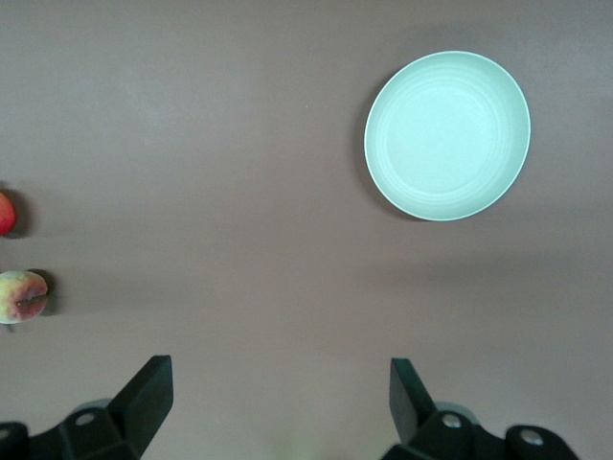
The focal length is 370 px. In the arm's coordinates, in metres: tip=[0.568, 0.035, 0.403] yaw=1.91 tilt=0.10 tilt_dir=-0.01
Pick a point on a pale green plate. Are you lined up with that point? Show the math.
Pale green plate: pixel (447, 134)
Spot straight below the gripper: (308, 215)
Error right in the picture ≈ 0.195 m
Error up in the picture ≈ 0.115 m
Picture right, in the arm's axes = (cos(yaw), sin(yaw)) = (cos(1.91), sin(1.91)) = (-0.333, 0.943)
Picture up, in the arm's axes = (-sin(yaw), cos(yaw)) = (-0.943, -0.333)
Move = error right · picture right + error up · picture up = 0.195 · (-0.333, 0.943) + 0.115 · (-0.943, -0.333) = (-0.173, 0.146) m
New position = tip + move = (0.568, 0.035) + (-0.173, 0.146) = (0.395, 0.181) m
Length of the move = √((-0.173)² + 0.146²) = 0.226 m
Lined up (within 0.02 m)? 0.226 ≥ 0.02, so no
